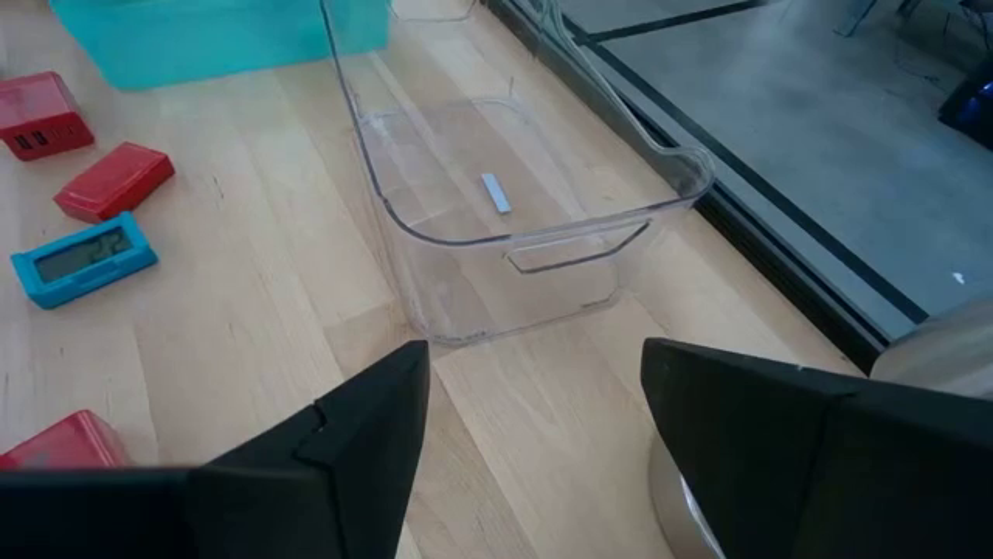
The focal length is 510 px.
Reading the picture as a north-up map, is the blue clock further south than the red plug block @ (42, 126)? yes
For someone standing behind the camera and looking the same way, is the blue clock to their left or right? left
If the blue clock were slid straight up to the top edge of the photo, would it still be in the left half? yes
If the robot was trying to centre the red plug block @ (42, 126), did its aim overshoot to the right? yes
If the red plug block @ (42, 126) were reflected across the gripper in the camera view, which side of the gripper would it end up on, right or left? right
